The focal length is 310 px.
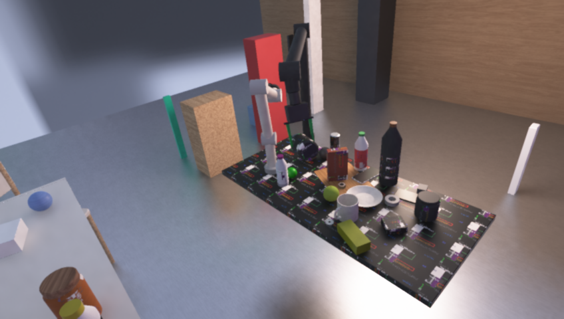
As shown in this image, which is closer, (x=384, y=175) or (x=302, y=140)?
(x=302, y=140)

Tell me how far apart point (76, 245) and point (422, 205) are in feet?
3.794

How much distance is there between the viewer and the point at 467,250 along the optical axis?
1.126 meters

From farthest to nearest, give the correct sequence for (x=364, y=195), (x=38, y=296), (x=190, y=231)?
(x=190, y=231) > (x=364, y=195) > (x=38, y=296)

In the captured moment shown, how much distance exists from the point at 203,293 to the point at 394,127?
1445 millimetres

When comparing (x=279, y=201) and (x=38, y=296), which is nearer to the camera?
(x=38, y=296)

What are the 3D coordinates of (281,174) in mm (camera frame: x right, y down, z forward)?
(-5, 73, 1535)

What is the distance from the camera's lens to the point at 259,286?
189.0cm

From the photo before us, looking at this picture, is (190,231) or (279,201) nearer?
(279,201)

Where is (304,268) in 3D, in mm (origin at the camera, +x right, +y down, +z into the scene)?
(144, 684, 1978)

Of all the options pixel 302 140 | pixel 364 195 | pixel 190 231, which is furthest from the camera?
pixel 190 231

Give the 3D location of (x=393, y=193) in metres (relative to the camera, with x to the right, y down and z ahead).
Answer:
(0.512, 0.157, 1.445)

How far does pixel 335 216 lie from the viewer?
1278 millimetres

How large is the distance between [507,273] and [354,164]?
1.127m

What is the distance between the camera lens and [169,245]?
89.07 inches

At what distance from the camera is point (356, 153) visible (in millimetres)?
1595

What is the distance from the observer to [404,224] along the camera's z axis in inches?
48.42

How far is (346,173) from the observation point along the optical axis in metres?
1.553

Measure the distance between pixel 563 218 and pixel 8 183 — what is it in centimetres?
354.2

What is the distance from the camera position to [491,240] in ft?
6.647

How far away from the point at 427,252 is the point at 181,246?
5.542 ft

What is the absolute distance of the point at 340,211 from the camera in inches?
51.04

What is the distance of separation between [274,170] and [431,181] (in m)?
1.615
